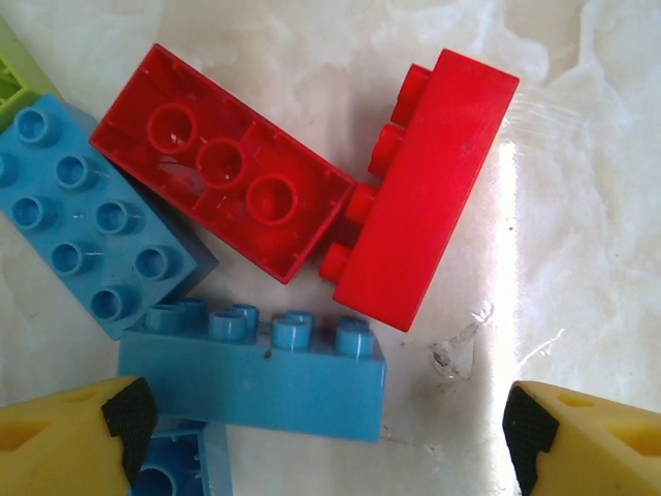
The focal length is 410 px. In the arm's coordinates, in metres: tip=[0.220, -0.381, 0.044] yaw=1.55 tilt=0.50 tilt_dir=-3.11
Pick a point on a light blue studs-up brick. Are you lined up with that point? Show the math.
Light blue studs-up brick: at (88, 211)
Spot straight below the gripper: (327, 393)
Gap right in the picture ~ -0.064 m
Gap up in the picture ~ 0.046 m
Picture right, in the arm's axes = (cos(yaw), sin(yaw)) = (cos(1.55), sin(1.55)) = (0.021, 1.000)
Picture up, in the arm's axes = (-sin(yaw), cos(yaw)) = (-1.000, 0.021)
Move = gap right * picture right + gap up * picture up = -0.064 * (0.021, 1.000) + 0.046 * (-1.000, 0.021) = (-0.047, -0.063) m
Target = tip + move = (0.220, -0.381) + (-0.047, -0.063) = (0.173, -0.444) m
Length of the move = sqrt((-0.047)**2 + (-0.063)**2) = 0.079 m
Lined up (within 0.02 m)? 0.079 >= 0.02, so no
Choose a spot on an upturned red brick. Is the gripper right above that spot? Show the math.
Upturned red brick: at (222, 159)
Spot straight below the gripper: (327, 393)
Gap right in the picture ~ -0.028 m
Gap up in the picture ~ 0.059 m
Picture right, in the arm's axes = (cos(yaw), sin(yaw)) = (cos(1.55), sin(1.55)) = (0.021, 1.000)
Picture up, in the arm's axes = (-sin(yaw), cos(yaw)) = (-1.000, 0.021)
Move = gap right * picture right + gap up * picture up = -0.028 * (0.021, 1.000) + 0.059 * (-1.000, 0.021) = (-0.060, -0.027) m
Target = tip + move = (0.220, -0.381) + (-0.060, -0.027) = (0.160, -0.408) m
Length of the move = sqrt((-0.060)**2 + (-0.027)**2) = 0.066 m
Lined up (within 0.02 m)? 0.066 >= 0.02, so no
